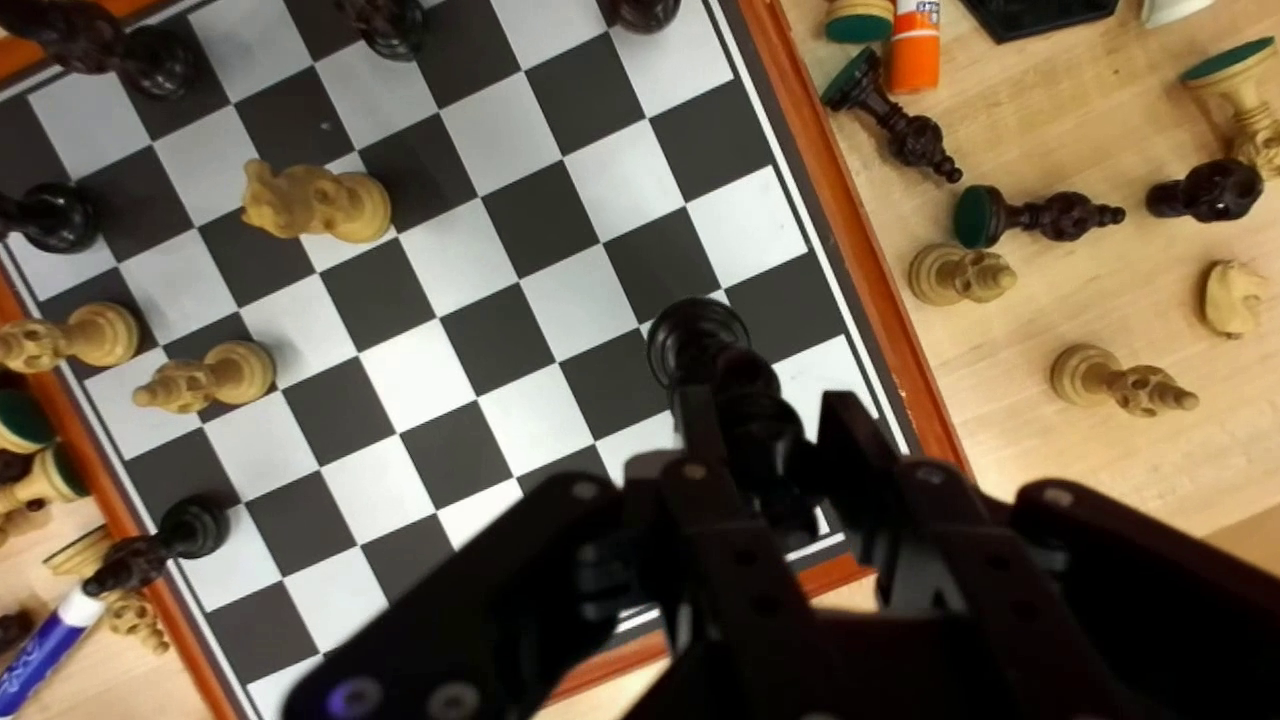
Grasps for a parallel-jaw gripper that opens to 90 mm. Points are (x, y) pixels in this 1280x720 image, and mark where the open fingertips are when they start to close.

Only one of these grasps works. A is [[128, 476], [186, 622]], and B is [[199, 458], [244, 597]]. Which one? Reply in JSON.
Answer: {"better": "A", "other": "misses"}

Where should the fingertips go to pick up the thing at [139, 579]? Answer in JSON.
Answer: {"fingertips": [[123, 483], [182, 618]]}

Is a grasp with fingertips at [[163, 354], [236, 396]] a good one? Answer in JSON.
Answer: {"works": true}

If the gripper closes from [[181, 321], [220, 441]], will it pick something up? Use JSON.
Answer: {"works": true}

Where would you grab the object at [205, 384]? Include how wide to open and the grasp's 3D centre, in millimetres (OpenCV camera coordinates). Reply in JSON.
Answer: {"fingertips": [[182, 319], [214, 445]], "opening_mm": 51, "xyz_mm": [-174, 9, 289]}

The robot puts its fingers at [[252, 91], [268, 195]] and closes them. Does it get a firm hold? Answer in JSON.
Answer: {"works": false, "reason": "finger_hits_object"}

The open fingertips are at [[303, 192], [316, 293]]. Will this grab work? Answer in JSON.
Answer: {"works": false, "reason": "finger_hits_object"}

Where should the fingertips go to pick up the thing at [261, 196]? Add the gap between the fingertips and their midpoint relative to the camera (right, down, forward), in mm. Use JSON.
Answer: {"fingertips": [[307, 301], [314, 105]], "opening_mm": 68, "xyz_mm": [-117, -55, 260]}

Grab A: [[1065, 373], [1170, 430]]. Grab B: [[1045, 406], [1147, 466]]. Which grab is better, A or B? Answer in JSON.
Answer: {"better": "A", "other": "misses"}

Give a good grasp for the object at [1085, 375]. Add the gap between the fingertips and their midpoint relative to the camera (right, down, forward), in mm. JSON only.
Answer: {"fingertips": [[1120, 340], [1136, 436]], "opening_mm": 41, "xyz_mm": [199, 11, 299]}

